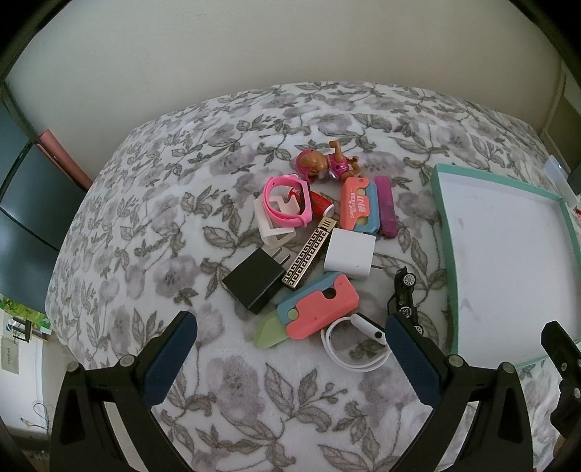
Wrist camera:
Input: Hey, could you tell me where the small figure toy sits relative to the gripper camera? Give me x, y, z in centimeters, with the axes defined as x right, y down, z forward.
Output: (2.7, -9.7, 24.1)
